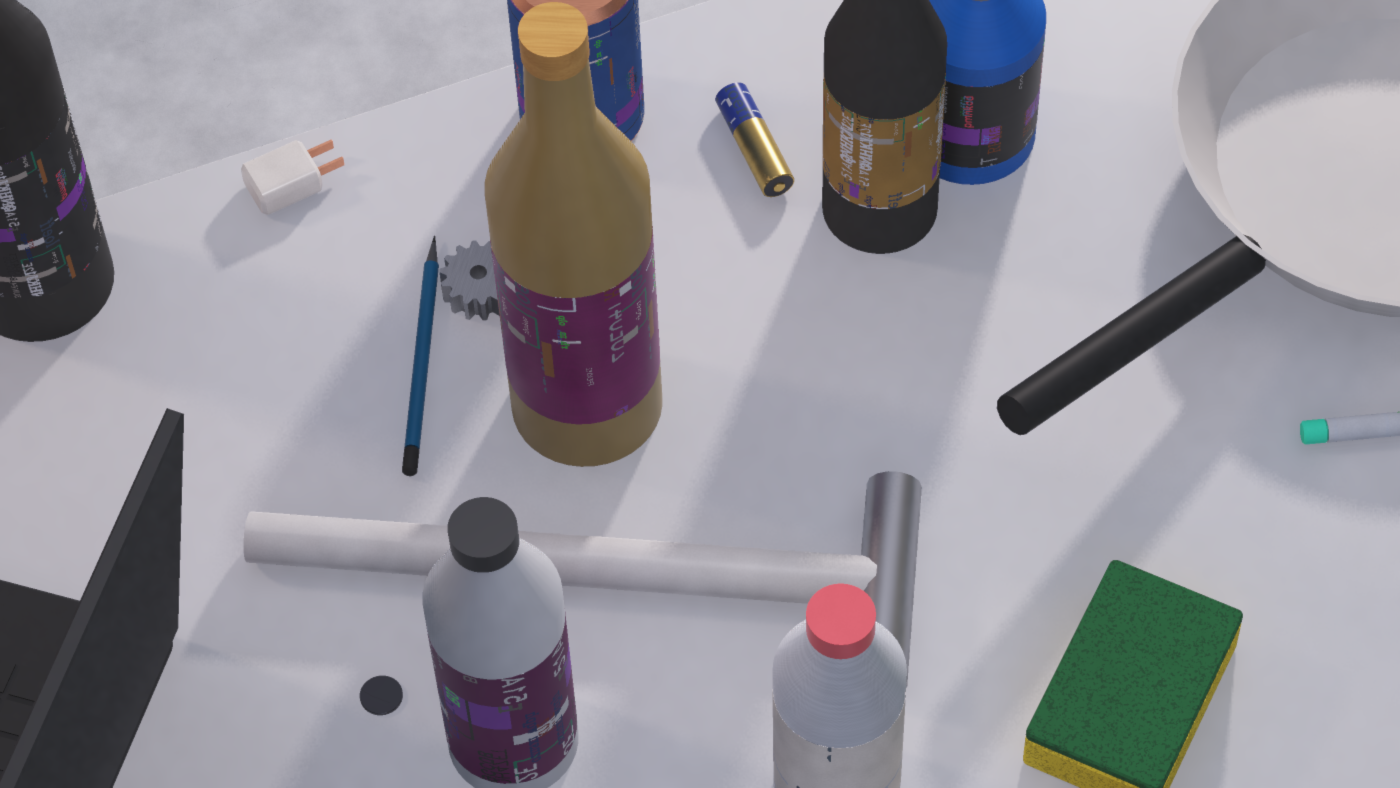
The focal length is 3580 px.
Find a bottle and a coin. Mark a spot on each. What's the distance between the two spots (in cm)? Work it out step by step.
Bottle: pixel (573, 259), depth ≈ 162.4 cm
Coin: pixel (381, 695), depth ≈ 170.8 cm
Difference across the image ≈ 22.5 cm
Depth difference = 170.8 − 162.4 = 8.4 cm
Distance = √(difference across the image² + depth difference²) = √(22.5² + 8.4²) = 24.0 cm
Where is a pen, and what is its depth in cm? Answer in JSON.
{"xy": [421, 363], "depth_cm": 180.2}
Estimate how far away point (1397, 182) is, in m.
1.853
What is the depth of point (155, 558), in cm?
159.1
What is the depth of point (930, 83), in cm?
173.4
